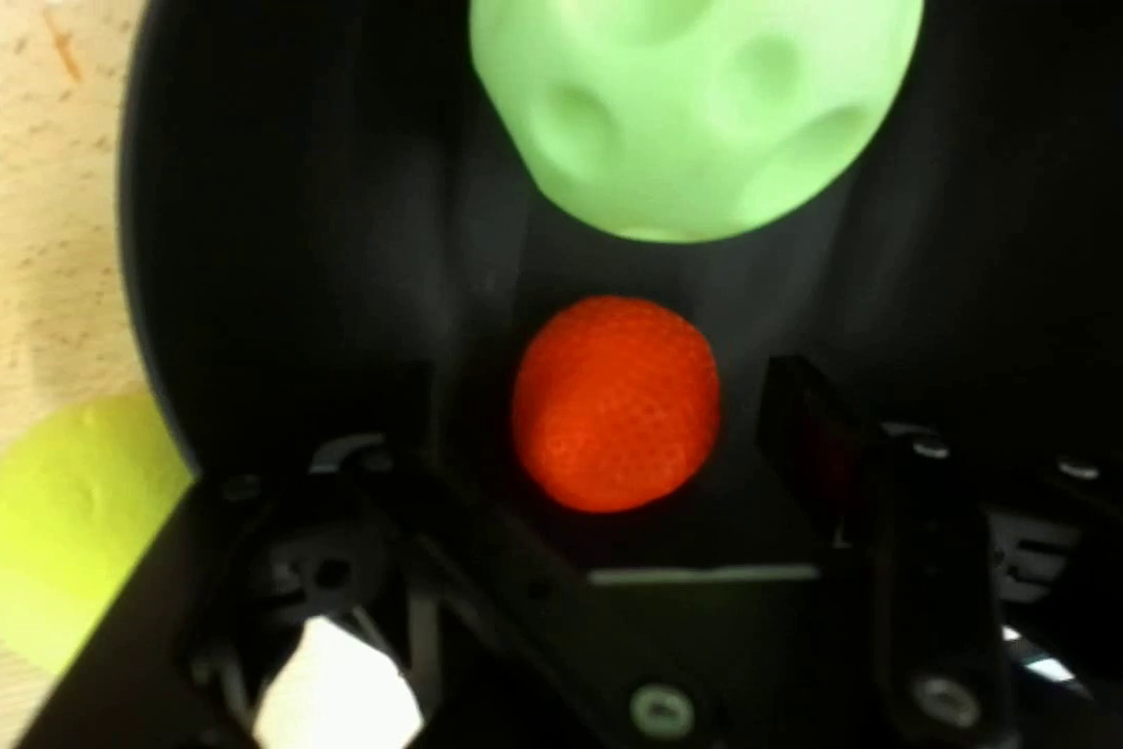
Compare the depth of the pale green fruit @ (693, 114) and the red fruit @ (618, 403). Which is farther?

red fruit

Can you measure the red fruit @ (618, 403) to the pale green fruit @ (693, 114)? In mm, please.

59

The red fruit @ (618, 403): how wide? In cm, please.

4

